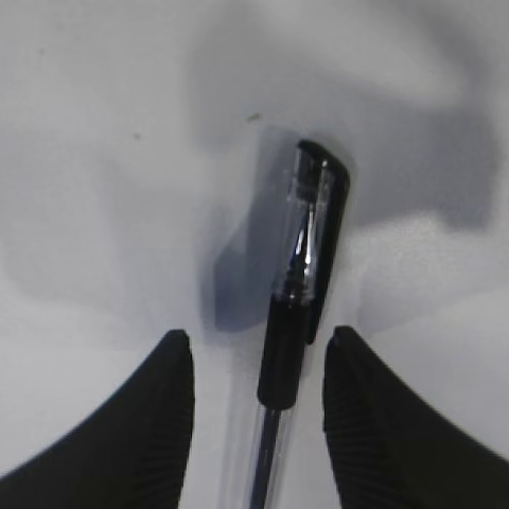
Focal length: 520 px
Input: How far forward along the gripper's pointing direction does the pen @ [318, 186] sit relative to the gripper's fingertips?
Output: About 0.6 centimeters along the axis.
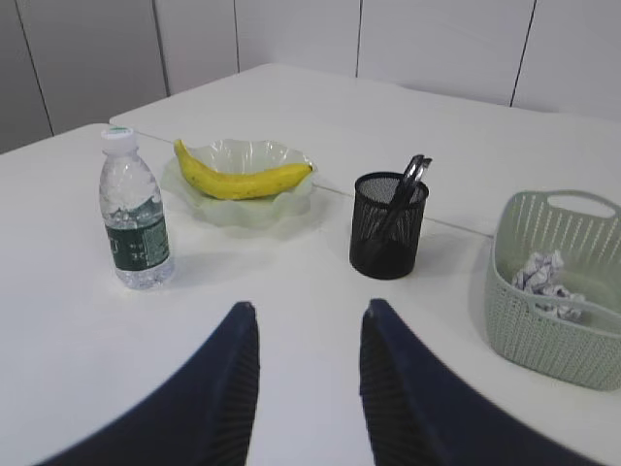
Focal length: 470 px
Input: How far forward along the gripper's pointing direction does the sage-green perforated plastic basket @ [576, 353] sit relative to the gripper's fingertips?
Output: About 21.1 centimeters along the axis.
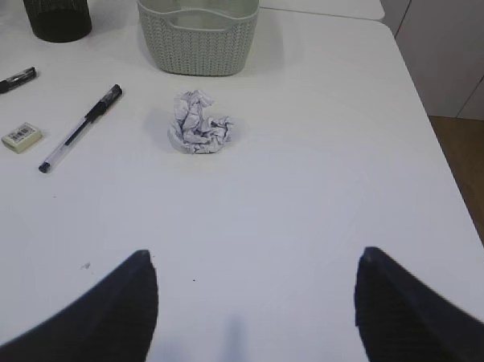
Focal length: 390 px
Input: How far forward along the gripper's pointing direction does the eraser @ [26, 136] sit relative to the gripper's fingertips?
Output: About 31.0 centimeters along the axis.
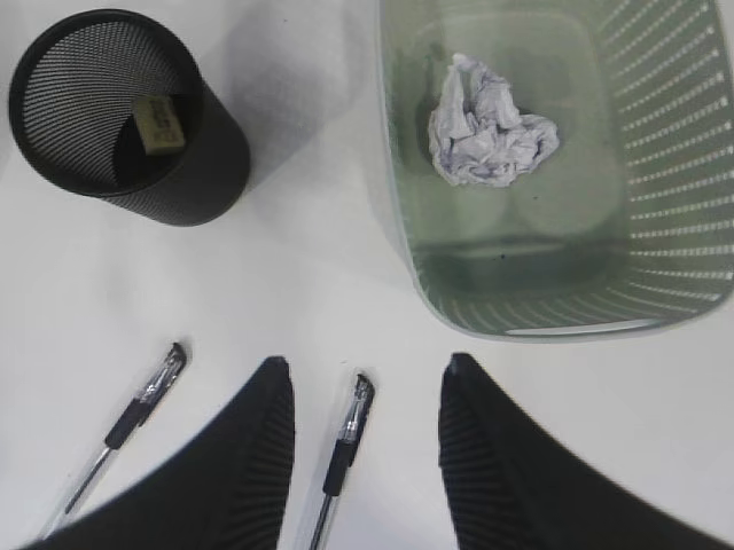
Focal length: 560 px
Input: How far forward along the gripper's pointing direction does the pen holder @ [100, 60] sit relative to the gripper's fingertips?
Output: About 19.1 centimeters along the axis.
